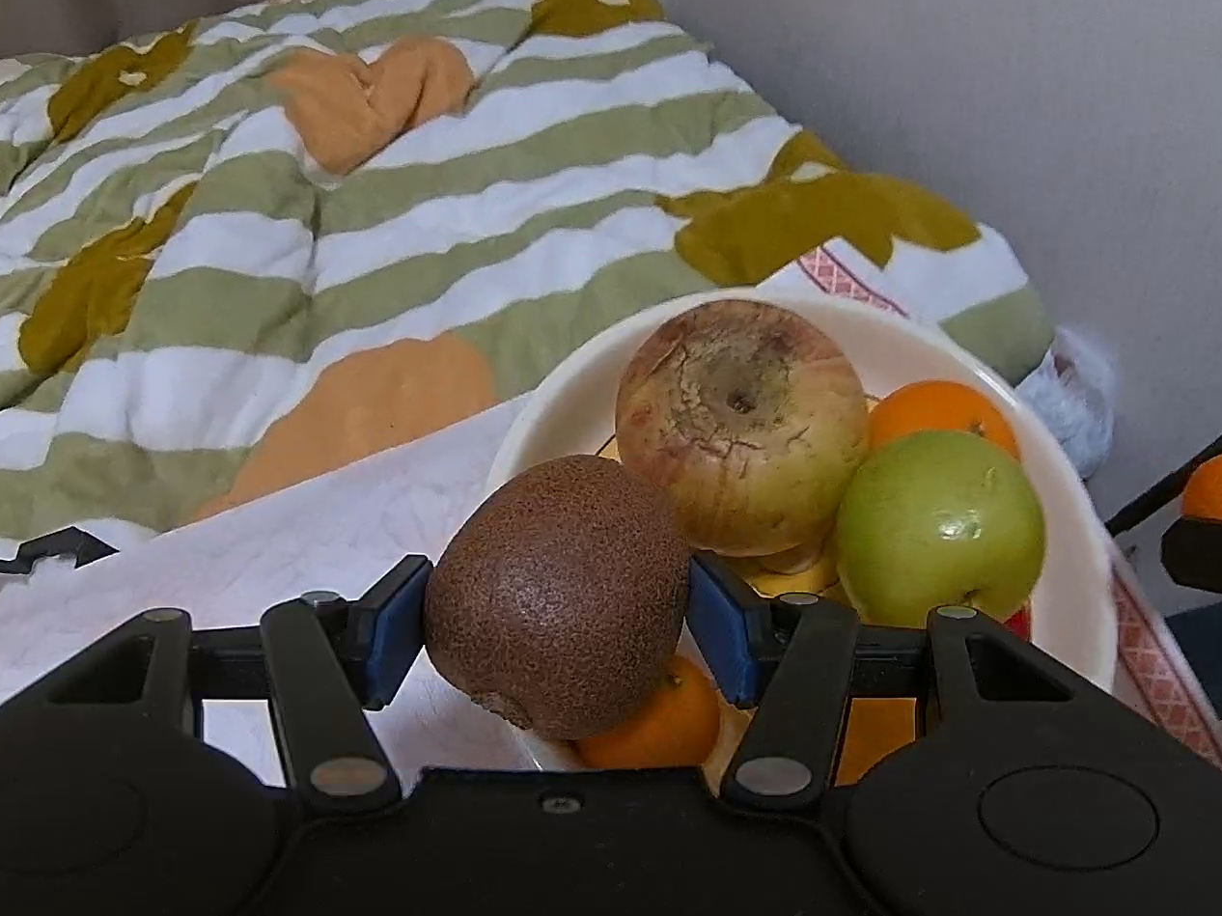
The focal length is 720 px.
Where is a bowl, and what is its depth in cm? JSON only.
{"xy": [566, 415], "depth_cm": 21.6}
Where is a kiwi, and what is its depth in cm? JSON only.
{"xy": [555, 602], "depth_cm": 12.3}
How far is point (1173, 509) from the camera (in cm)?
53.4
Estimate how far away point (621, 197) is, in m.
0.571
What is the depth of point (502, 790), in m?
0.061
